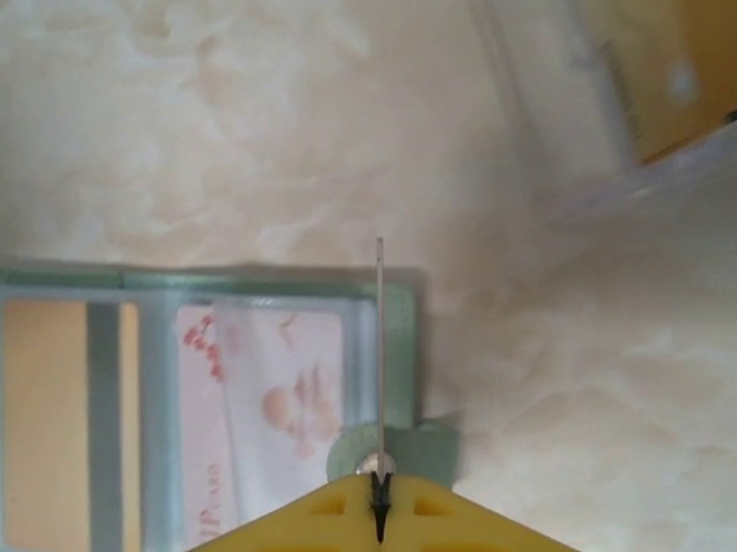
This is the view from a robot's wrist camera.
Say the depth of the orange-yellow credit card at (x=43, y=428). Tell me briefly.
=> It's 0.21m away.
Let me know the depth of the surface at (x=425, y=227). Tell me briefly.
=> It's 0.17m away.
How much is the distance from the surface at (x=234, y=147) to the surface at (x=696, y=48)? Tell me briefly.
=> ~0.13m
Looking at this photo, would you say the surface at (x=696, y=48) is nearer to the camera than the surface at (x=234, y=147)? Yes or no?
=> yes
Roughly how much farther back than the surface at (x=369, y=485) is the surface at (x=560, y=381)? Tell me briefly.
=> Close to 0.08m.
